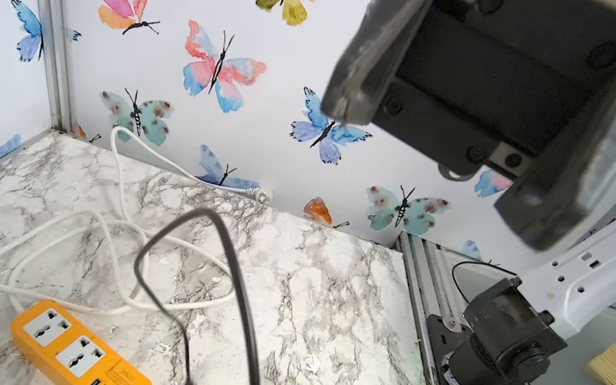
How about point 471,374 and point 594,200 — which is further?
point 471,374

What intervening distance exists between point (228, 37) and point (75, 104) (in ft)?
1.093

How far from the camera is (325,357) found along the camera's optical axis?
18.28 inches

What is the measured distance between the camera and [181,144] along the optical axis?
697mm

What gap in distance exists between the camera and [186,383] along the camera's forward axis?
14.39 inches

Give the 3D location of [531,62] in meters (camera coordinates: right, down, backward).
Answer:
(0.073, -0.040, -0.143)

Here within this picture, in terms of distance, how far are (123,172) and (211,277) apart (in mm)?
272

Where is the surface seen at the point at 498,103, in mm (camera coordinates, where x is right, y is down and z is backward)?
(68, -29, -153)

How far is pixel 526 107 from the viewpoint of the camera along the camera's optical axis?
15.0 centimetres

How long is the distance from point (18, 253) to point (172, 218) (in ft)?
0.727

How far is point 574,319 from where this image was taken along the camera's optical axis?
40.5 centimetres

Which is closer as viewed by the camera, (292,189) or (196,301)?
(196,301)

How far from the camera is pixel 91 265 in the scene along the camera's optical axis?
43.9 cm

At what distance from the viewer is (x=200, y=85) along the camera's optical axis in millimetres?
646

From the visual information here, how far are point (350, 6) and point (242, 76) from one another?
192 mm

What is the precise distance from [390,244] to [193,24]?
53.6 centimetres

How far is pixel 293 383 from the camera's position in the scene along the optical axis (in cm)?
41.9

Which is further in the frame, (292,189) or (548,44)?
(292,189)

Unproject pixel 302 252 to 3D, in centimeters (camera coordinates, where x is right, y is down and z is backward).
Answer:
(-1.4, 9.7, -61.4)

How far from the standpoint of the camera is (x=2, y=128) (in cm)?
54.0

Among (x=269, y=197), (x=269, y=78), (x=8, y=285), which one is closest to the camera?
(x=8, y=285)

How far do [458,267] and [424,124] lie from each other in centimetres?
63.9

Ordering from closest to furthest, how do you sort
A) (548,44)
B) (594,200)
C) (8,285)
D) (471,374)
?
(594,200) < (548,44) < (8,285) < (471,374)
